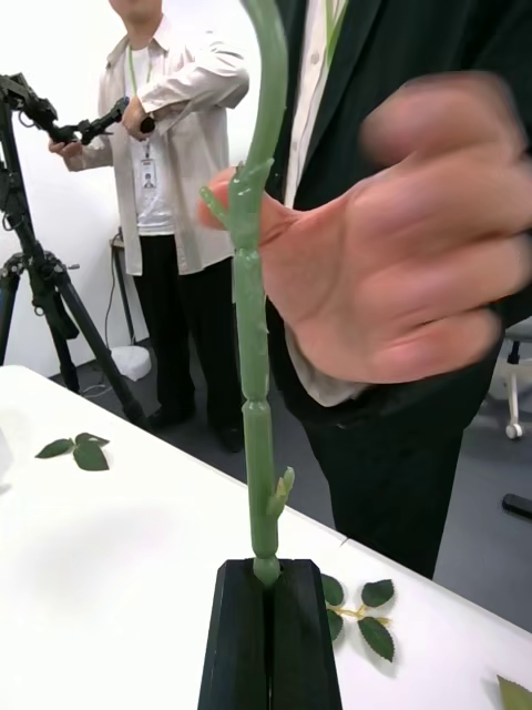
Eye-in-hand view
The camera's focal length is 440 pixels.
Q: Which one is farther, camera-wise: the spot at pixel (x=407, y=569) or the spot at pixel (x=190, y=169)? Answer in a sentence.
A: Of the spot at pixel (x=407, y=569) and the spot at pixel (x=190, y=169), the more distant from the viewpoint is the spot at pixel (x=190, y=169).
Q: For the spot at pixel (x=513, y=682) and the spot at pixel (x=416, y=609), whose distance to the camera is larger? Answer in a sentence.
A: Depth comparison of the spot at pixel (x=513, y=682) and the spot at pixel (x=416, y=609): the farther is the spot at pixel (x=416, y=609).
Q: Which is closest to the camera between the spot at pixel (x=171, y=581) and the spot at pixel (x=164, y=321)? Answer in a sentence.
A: In this photo, of the spot at pixel (x=171, y=581) and the spot at pixel (x=164, y=321), the one closer to the camera is the spot at pixel (x=171, y=581).
